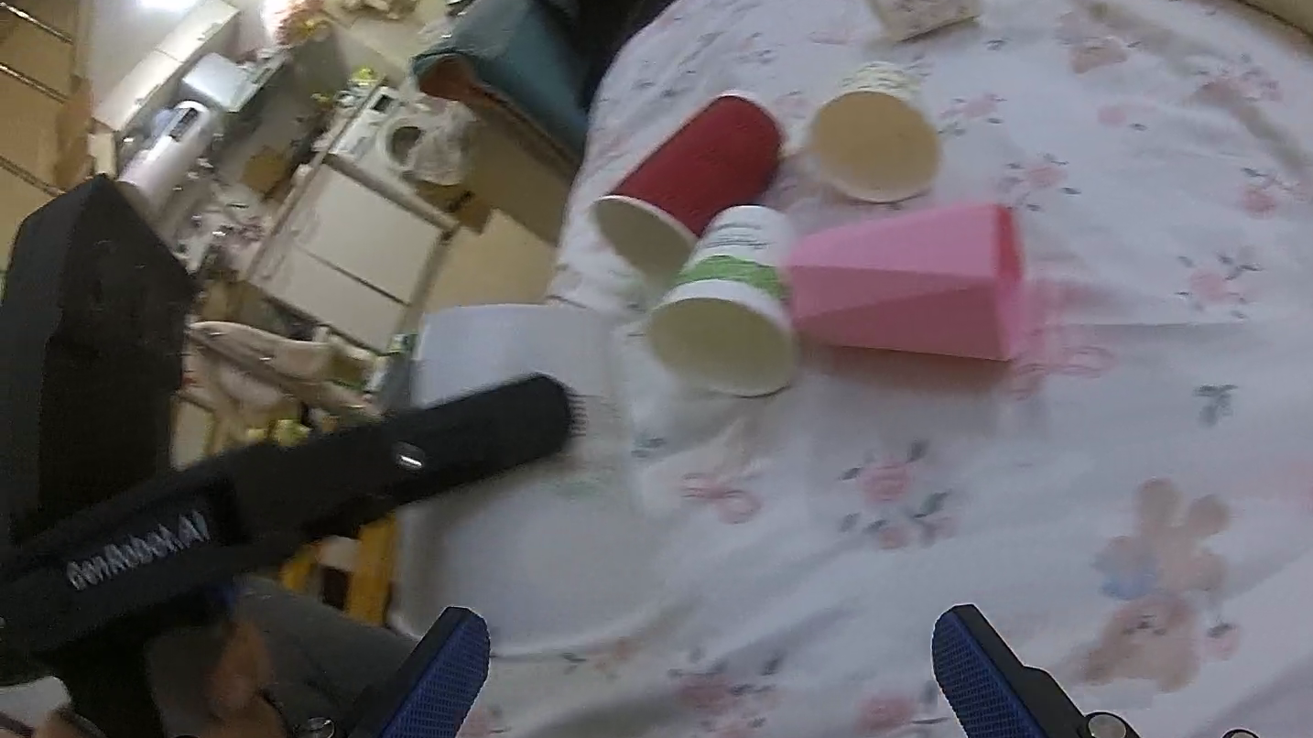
Input: How wide must the gripper open to fit around the white cup at (724,331) in centimeters? Roughly is fine. Leave out the unit.
Output: 6
Input: How far does the camera sit from the white cup at (724,331) in centimeters? Roughly is fine. Leave out the unit.
Output: 25
